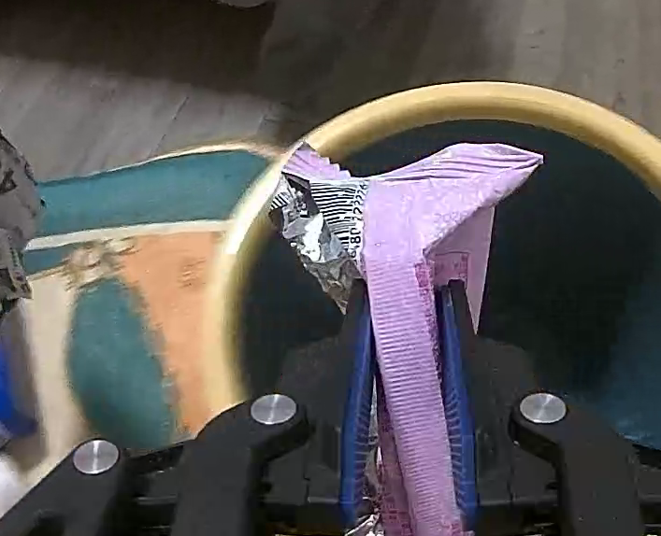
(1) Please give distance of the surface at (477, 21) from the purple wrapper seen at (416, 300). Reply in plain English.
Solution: Around 0.68 m.
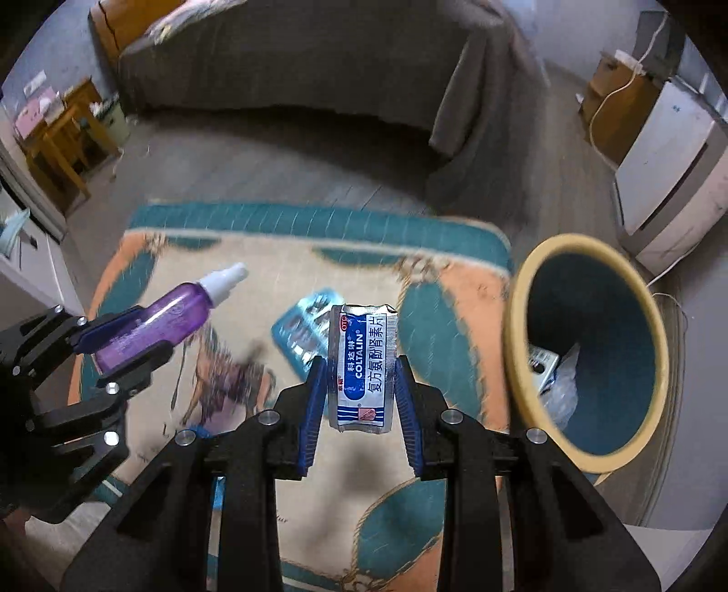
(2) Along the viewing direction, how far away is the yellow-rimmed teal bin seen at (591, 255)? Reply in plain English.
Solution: The yellow-rimmed teal bin seen at (591, 255) sits about 0.25 m away.
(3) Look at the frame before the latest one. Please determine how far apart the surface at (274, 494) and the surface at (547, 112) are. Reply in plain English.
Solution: I get 0.27 m.
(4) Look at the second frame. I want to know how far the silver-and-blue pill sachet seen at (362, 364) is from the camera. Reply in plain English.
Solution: 0.11 m.
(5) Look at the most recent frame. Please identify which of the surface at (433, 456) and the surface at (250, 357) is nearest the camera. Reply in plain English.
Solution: The surface at (433, 456) sits closer.
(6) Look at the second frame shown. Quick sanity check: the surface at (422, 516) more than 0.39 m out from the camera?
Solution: No.
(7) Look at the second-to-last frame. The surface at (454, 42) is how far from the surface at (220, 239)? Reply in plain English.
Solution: 0.51 m or so.
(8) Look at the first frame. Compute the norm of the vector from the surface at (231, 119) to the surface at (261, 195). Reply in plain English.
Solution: I get 0.41 m.
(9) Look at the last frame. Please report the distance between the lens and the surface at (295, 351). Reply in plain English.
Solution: 0.23 m.
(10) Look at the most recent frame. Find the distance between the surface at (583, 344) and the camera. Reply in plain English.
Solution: 0.34 m or so.
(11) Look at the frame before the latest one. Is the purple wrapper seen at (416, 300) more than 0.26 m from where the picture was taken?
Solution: No.
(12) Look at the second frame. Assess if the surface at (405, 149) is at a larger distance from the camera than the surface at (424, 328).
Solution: Yes.
